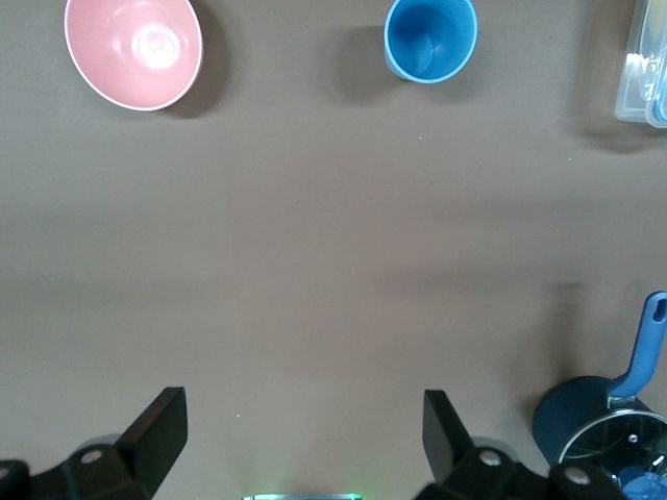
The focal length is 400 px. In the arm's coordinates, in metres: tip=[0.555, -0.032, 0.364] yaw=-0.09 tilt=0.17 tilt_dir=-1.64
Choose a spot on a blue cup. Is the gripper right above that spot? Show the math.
Blue cup: at (429, 33)
Going straight down, the gripper lands at: (323, 218)
Gap right in the image: about 0.121 m
Gap up in the image: about 0.210 m
Image right, in the arm's axes = (cos(yaw), sin(yaw)) = (cos(-0.09), sin(-0.09)) = (0.996, -0.090)
Image up, in the arm's axes = (-sin(yaw), cos(yaw)) = (0.090, 0.996)
Move = gap right * image right + gap up * image up = 0.121 * (0.996, -0.090) + 0.210 * (0.090, 0.996) = (0.139, 0.198) m
New position = tip + move = (0.555, -0.032) + (0.139, 0.198) = (0.694, 0.166) m
Length of the move = sqrt(0.139^2 + 0.198^2) = 0.242 m
Lined up (within 0.02 m)? 0.242 >= 0.02, so no
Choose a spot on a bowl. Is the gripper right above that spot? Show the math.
Bowl: at (136, 49)
Going straight down, the gripper lands at: (323, 218)
Gap right in the image: about -0.204 m
Gap up in the image: about 0.196 m
Image right, in the arm's axes = (cos(yaw), sin(yaw)) = (cos(-0.09), sin(-0.09)) = (0.996, -0.090)
Image up, in the arm's axes = (-sin(yaw), cos(yaw)) = (0.090, 0.996)
Move = gap right * image right + gap up * image up = -0.204 * (0.996, -0.090) + 0.196 * (0.090, 0.996) = (-0.186, 0.214) m
New position = tip + move = (0.555, -0.032) + (-0.186, 0.214) = (0.369, 0.182) m
Length of the move = sqrt((-0.186)^2 + 0.214^2) = 0.284 m
Lined up (within 0.02 m)? 0.284 >= 0.02, so no
